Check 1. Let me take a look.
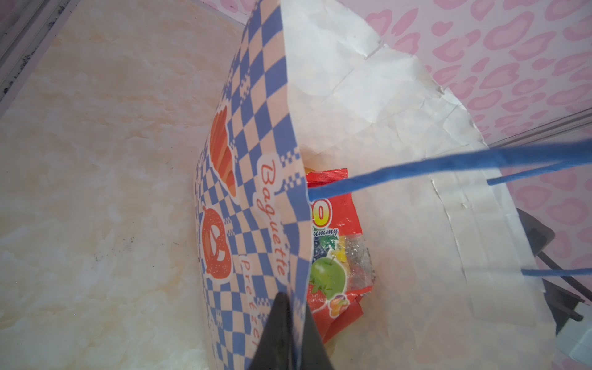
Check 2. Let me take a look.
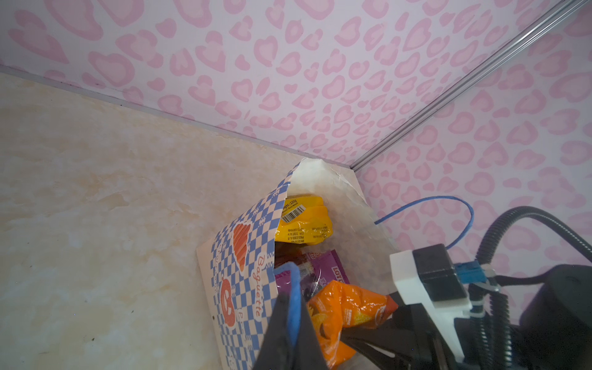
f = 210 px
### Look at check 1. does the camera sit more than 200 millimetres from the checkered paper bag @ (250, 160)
nope

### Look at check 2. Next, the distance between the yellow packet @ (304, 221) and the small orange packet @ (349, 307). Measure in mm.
130

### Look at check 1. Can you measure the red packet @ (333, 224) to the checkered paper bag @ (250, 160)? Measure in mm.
146

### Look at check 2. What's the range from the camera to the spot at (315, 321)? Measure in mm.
230

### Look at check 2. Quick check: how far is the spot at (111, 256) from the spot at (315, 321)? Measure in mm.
330

